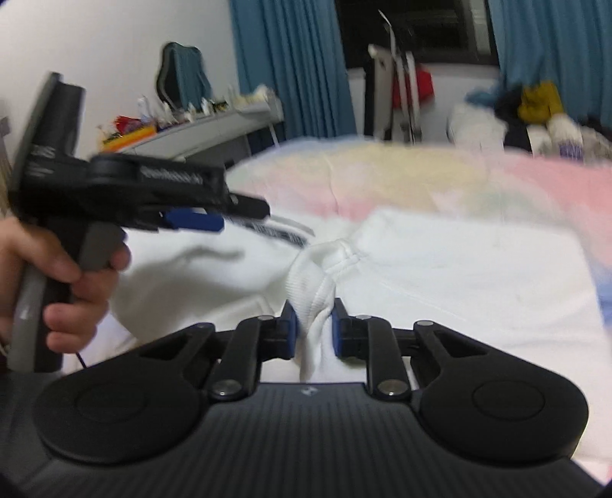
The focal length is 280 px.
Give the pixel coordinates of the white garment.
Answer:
[459, 276]

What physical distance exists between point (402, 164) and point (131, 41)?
193.5cm

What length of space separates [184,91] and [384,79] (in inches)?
56.74

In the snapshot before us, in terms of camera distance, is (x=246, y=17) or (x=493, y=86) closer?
(x=493, y=86)

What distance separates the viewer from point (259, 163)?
63.7cm

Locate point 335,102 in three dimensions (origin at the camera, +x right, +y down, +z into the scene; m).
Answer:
(0.143, -0.868, 1.648)

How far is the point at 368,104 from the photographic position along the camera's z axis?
0.93m

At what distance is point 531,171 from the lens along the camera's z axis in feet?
1.26

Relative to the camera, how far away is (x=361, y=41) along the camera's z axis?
1525 millimetres

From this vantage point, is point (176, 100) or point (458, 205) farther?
point (176, 100)

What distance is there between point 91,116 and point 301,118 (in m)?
1.40

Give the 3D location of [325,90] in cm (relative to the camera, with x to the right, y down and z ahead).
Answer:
(8.1, -94.2, 163.2)

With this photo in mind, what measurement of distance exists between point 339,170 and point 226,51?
6.823 ft

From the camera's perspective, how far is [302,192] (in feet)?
1.58

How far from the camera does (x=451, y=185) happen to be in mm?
417

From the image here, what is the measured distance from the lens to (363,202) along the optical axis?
0.43m

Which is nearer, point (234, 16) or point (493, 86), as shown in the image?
point (493, 86)

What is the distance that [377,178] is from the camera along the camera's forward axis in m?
0.48
